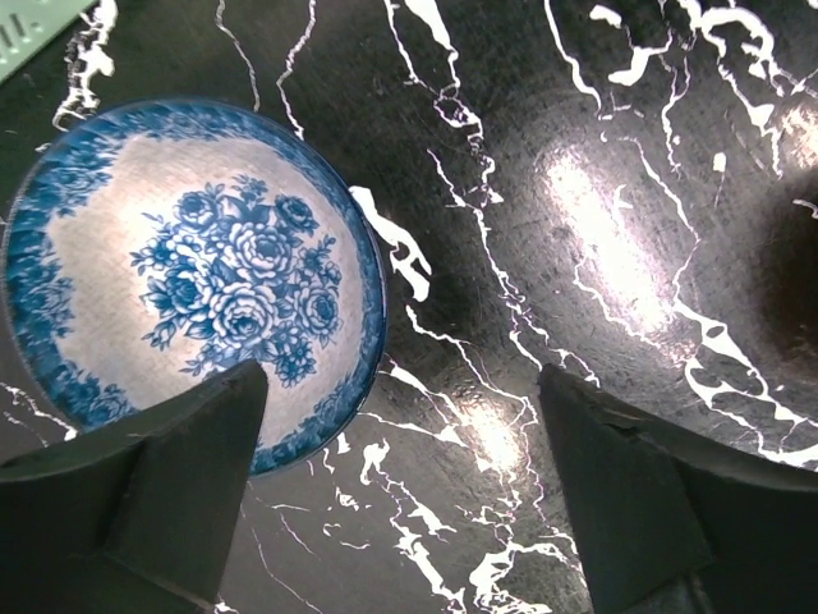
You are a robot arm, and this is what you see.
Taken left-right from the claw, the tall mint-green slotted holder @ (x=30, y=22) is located thirteen centimetres to the left.
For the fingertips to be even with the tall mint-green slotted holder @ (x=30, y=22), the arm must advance eleven centimetres.
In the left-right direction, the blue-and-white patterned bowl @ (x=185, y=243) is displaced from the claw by eight centimetres to the left.
